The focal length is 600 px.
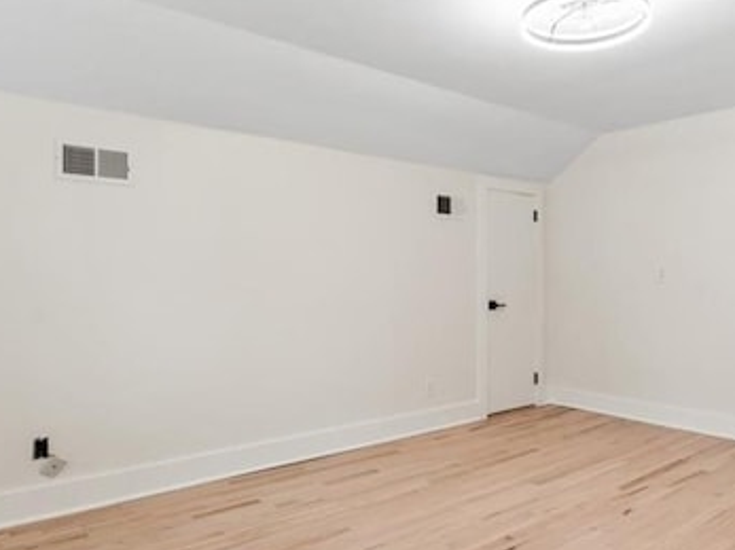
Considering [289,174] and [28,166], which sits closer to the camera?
[28,166]

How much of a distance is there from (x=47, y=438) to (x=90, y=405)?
0.25 metres

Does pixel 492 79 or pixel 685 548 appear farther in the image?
pixel 492 79

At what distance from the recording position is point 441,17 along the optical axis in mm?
2879

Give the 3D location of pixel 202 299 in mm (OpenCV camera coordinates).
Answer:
(-983, 144, 3746)

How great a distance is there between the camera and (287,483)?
144 inches

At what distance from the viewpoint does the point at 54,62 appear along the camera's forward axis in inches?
119

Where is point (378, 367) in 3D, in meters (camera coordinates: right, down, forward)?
(0.10, 0.69, 4.53)

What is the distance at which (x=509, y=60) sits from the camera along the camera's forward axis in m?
3.43

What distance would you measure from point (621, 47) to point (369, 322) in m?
2.47

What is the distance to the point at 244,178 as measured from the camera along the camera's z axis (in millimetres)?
3906

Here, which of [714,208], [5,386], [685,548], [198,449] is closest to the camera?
[685,548]

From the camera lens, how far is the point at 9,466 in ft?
10.3

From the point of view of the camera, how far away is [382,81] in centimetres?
378

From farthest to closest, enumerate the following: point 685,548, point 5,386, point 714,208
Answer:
1. point 714,208
2. point 5,386
3. point 685,548

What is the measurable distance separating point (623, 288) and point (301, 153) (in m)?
2.96

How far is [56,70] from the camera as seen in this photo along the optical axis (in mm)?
3079

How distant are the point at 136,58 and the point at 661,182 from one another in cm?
396

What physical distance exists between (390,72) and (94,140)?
68.0 inches

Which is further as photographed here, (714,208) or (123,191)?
(714,208)

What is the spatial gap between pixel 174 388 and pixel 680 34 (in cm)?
340

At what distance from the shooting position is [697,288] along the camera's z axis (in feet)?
14.9

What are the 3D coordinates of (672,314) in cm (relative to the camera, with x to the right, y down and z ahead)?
(248, 31, 471)
